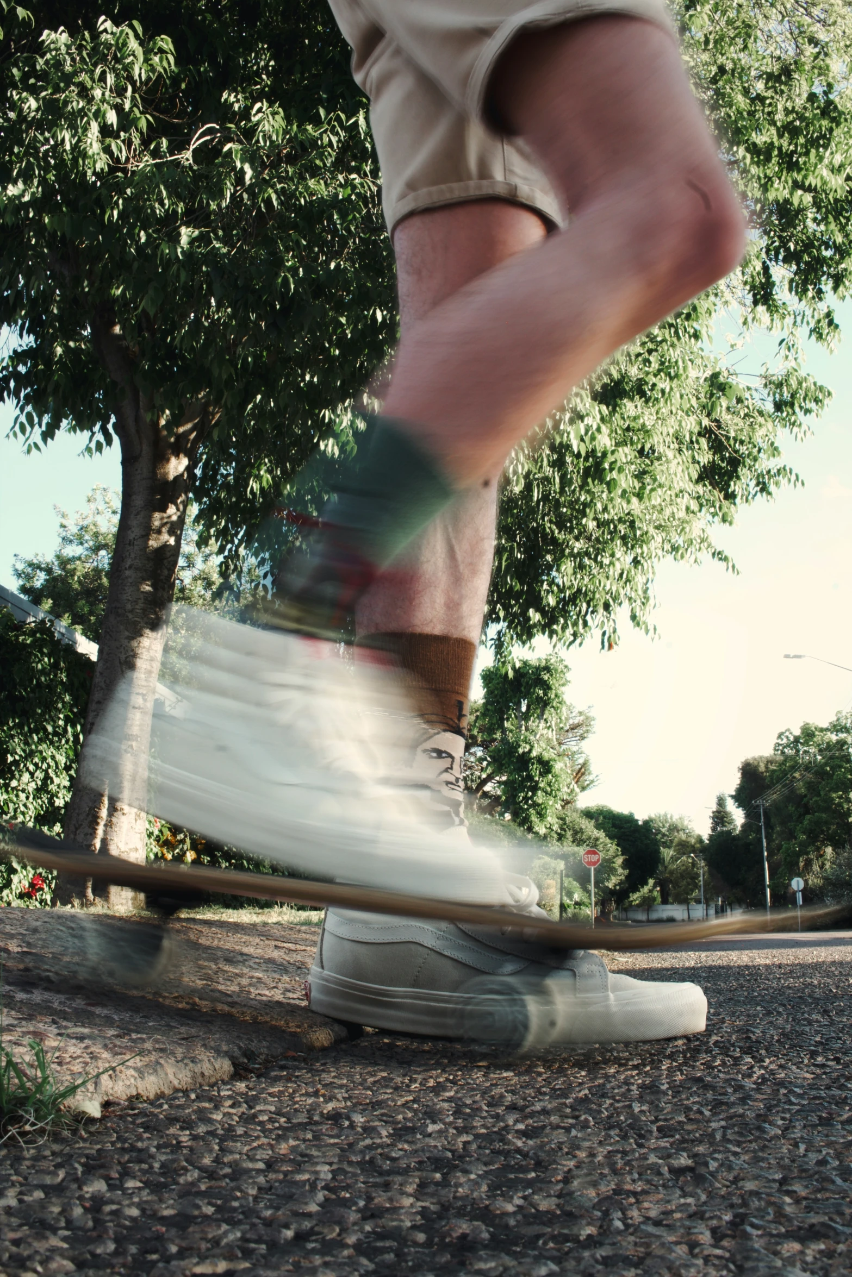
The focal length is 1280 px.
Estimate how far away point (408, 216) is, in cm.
105.8
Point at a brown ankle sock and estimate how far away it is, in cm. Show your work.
Location: (433, 674)
Edge pixels: (401, 633), (466, 731)
Size in pixels = √((466 − 401)² + (731 − 633)²) = 118 px
Physical size ≈ 8.8 cm
Depth = focal length × physical size ÷ size in pixels = 1280 × 8.8 ÷ 118 = 95.5 cm
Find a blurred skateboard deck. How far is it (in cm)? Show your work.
Location: (390, 904)
Edge pixels: (13, 847), (837, 917)
Size in pixels = √((837 − 13)² + (917 − 847)²) = 827 px
Physical size ≈ 57.6 cm
Depth = focal length × physical size ÷ size in pixels = 1280 × 57.6 ÷ 827 = 89.2 cm
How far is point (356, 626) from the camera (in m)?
0.96
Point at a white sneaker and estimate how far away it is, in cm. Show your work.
Location: (291, 761)
Edge pixels: (130, 681), (502, 872)
Size in pixels = √((502 − 130)² + (872 − 681)²) = 418 px
Physical size ≈ 30.1 cm
Depth = focal length × physical size ÷ size in pixels = 1280 × 30.1 ÷ 418 = 92.2 cm
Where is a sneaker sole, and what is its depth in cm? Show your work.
Location: (515, 1009)
Edge pixels: (312, 1001), (703, 1016)
Size in pixels = √((703 − 312)² + (1016 − 1001)²) = 391 px
Physical size ≈ 29.2 cm
Depth = focal length × physical size ÷ size in pixels = 1280 × 29.2 ÷ 391 = 95.6 cm
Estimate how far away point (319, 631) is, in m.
0.94
